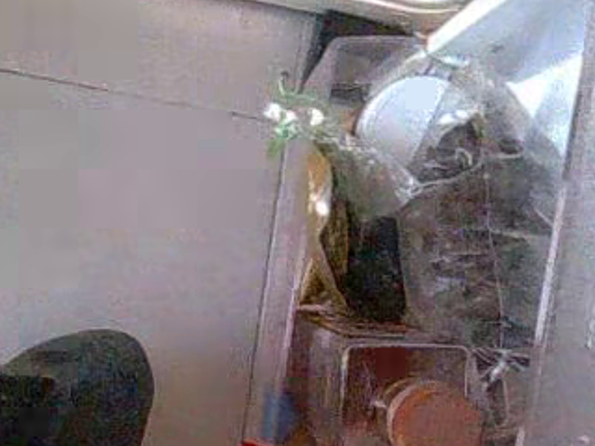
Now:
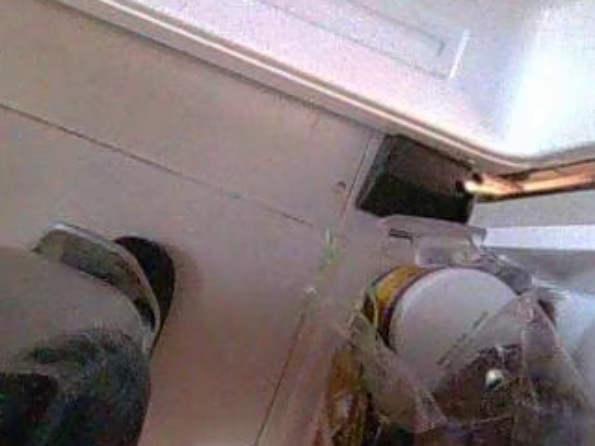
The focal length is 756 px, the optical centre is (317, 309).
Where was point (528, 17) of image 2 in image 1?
out of view
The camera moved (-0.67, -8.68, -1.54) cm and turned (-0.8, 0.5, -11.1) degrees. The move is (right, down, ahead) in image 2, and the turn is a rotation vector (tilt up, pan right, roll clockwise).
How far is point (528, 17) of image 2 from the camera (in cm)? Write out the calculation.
Same point in image 1: out of view, so can't triangulate
Depth ≈ 36.3 cm
